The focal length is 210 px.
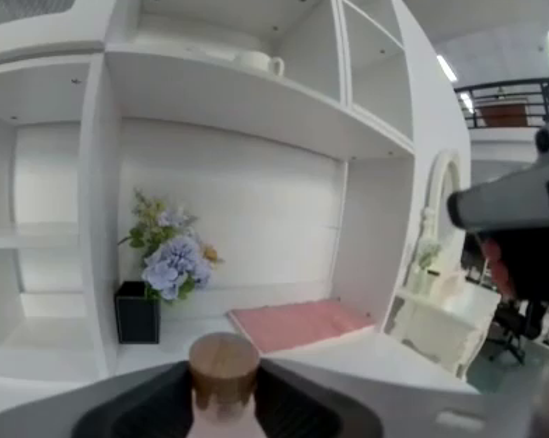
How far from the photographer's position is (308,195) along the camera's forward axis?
2.211 ft

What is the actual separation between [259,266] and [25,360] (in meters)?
0.601

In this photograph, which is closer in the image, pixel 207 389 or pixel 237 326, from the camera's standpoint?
pixel 207 389

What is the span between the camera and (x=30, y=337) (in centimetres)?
19.6

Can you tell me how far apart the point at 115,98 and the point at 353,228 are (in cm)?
71.2

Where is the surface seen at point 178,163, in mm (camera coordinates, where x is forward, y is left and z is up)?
(461, 216, 139)

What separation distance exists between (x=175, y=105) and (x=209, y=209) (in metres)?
0.247

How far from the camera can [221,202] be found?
20.72 inches

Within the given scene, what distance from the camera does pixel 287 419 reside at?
0.230ft

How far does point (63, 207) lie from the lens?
0.318 meters

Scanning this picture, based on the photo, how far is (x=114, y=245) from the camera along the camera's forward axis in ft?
1.080

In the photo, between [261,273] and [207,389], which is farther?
[261,273]

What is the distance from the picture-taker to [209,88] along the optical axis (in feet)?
1.062

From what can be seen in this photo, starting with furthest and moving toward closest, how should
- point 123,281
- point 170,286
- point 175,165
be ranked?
point 175,165
point 123,281
point 170,286

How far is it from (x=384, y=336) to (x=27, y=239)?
812 mm

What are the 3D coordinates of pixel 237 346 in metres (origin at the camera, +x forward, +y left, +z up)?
(0.094, 0.016, -0.064)

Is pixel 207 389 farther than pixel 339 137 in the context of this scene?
No

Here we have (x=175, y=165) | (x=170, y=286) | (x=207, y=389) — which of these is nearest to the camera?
(x=207, y=389)

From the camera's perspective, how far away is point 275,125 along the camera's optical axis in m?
0.488

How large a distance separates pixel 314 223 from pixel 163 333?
0.542m

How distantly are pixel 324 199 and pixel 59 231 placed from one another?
688 millimetres

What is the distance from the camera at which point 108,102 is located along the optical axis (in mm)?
245

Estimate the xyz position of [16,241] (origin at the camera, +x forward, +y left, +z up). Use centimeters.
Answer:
(13.5, 30.8, -1.1)
